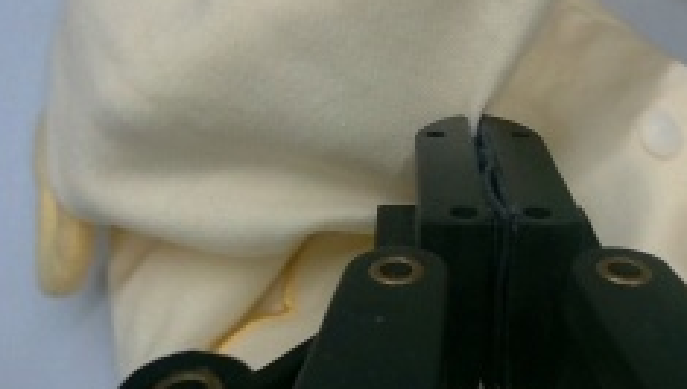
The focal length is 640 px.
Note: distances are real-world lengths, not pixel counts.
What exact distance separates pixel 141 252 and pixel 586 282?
8.2cm

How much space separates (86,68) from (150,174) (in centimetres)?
2.0

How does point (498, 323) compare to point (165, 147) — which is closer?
point (498, 323)

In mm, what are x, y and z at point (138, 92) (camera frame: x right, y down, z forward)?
(-31, -16, 103)

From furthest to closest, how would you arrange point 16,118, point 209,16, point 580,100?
point 16,118 > point 580,100 > point 209,16

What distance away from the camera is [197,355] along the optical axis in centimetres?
6.7

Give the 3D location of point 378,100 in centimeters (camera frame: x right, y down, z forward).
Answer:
(0.6, -1.6, 10.8)

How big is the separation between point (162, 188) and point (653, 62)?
4.03 inches

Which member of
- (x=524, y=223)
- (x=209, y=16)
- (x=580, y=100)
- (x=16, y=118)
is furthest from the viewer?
(x=16, y=118)

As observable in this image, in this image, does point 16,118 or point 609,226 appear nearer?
point 609,226

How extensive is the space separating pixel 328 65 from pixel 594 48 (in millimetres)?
67

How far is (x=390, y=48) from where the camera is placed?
107 millimetres

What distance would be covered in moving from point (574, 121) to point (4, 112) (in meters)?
0.144

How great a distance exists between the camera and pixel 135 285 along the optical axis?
0.389 ft

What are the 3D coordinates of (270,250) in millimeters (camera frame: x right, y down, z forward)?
(-12, 10, 112)

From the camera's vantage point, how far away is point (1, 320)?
14.5 centimetres

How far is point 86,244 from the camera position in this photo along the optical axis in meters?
0.126

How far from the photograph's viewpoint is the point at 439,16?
4.24 inches

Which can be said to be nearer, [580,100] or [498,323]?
[498,323]

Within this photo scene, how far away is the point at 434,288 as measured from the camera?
2.84 inches

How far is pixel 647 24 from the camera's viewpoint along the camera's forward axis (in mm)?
146

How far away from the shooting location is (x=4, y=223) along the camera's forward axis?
0.158 meters

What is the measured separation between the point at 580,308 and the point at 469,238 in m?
0.017
